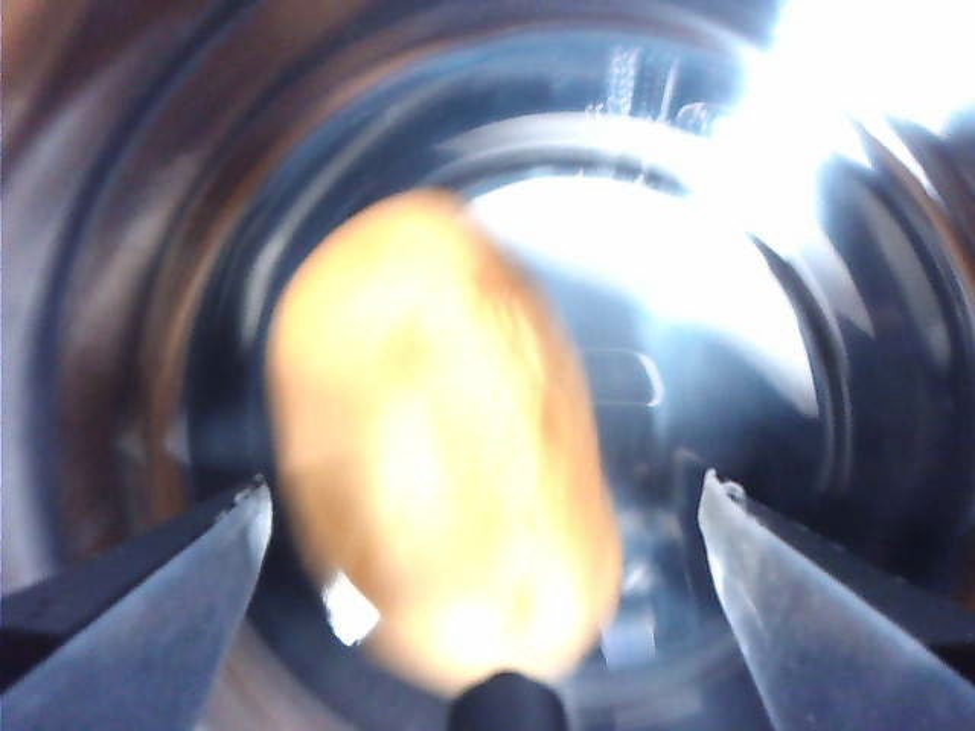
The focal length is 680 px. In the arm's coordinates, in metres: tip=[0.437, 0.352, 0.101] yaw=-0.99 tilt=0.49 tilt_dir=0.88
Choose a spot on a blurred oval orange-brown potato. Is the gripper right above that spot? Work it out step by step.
Blurred oval orange-brown potato: pixel (433, 442)
Where the gripper would land: (498, 495)
Error right in the image ≈ -0.010 m
Error up in the image ≈ 0.011 m
Image right, in the arm's axes = (cos(yaw), sin(yaw)) = (cos(-0.99), sin(-0.99)) = (0.549, -0.836)
Image up, in the arm's axes = (-sin(yaw), cos(yaw)) = (0.836, 0.549)
Move = error right · image right + error up · image up = -0.010 · (0.549, -0.836) + 0.011 · (0.836, 0.549) = (0.004, 0.014) m
Target = tip + move = (0.437, 0.352) + (0.004, 0.014) = (0.441, 0.366) m
Distance to move = √(0.004² + 0.014²) = 0.015 m
Lined up (within 0.02 m)? 0.015 < 0.02, so yes
